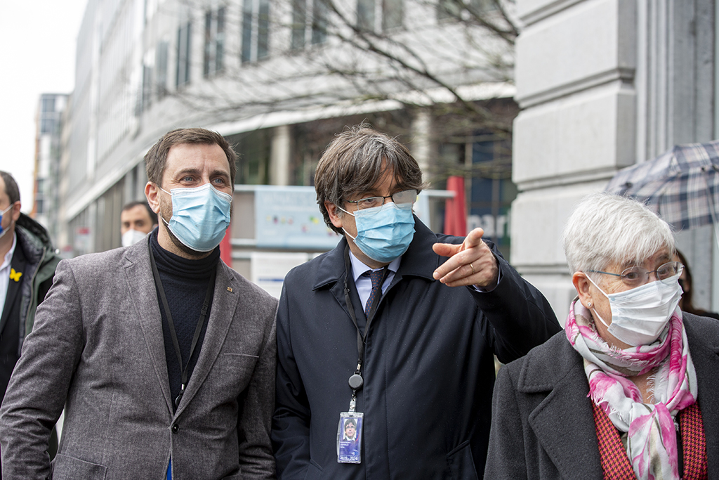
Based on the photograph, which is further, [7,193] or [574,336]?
[7,193]

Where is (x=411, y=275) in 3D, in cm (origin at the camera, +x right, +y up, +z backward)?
(19, -13, -251)

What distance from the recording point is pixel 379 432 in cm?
232

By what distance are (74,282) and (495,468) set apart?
161 centimetres

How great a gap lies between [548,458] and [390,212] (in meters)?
0.98

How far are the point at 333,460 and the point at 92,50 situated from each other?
5602 cm

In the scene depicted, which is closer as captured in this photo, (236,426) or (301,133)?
(236,426)

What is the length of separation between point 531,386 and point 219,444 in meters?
1.13

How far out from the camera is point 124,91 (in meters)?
10.2

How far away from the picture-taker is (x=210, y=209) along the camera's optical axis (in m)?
2.75

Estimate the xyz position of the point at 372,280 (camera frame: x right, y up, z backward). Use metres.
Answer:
(0.05, -0.15, -2.61)

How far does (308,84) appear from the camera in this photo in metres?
8.89

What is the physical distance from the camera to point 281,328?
273 cm

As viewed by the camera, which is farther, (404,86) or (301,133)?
(301,133)

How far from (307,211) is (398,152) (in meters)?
3.17

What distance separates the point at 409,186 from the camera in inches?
102

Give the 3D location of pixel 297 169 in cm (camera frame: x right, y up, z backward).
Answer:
(-150, 170, -1666)

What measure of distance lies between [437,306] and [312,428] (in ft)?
2.11

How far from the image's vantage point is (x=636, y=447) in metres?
1.94

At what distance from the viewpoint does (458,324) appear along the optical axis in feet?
7.98

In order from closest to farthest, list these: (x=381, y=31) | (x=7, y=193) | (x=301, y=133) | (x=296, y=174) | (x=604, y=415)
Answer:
(x=604, y=415) → (x=7, y=193) → (x=381, y=31) → (x=301, y=133) → (x=296, y=174)

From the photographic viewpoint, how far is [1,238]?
3619mm

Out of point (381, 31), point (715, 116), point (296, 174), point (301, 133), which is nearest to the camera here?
point (715, 116)
